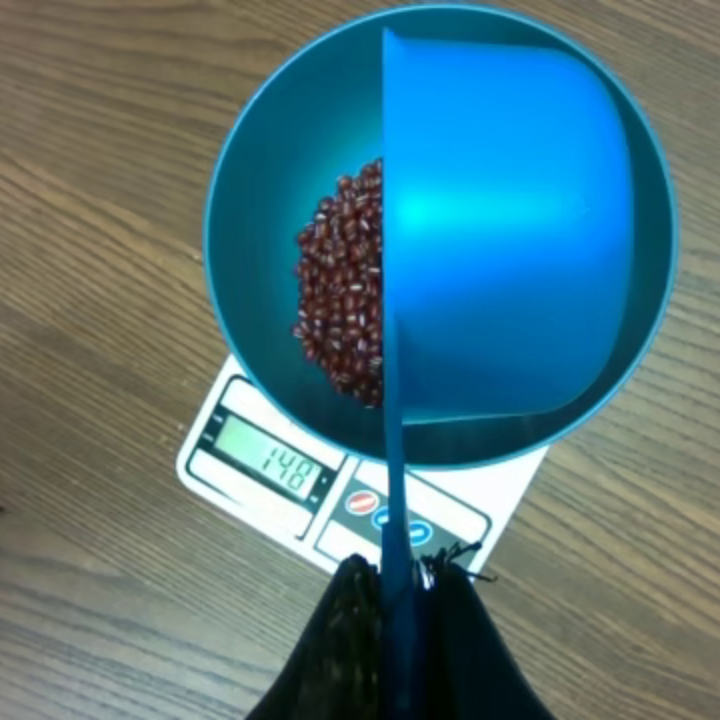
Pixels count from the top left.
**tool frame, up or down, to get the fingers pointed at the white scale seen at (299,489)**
Down.

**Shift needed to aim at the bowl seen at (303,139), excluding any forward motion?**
Left by 5.0 centimeters, up by 4.2 centimeters.

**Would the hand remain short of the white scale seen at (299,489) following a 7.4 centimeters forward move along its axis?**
Yes.

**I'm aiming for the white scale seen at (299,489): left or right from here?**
Left.

